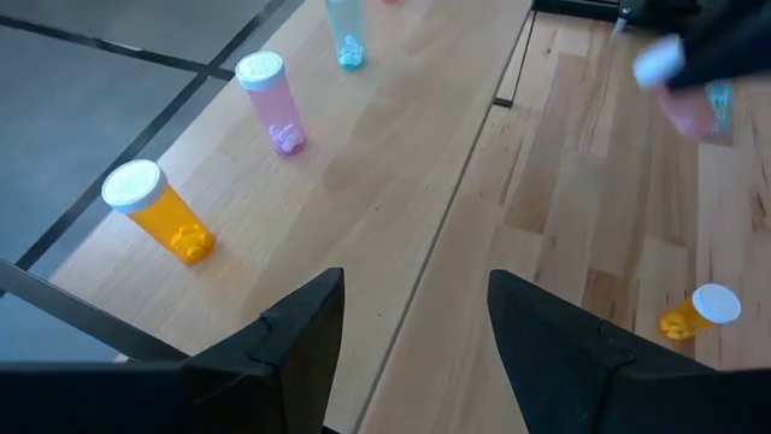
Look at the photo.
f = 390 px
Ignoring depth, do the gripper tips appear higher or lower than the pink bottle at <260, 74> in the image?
lower
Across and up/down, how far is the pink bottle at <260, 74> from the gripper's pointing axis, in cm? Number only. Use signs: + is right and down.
(-7.9, -5.8)
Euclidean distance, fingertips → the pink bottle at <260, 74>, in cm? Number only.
16.0
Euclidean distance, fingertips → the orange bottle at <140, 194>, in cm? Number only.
13.7
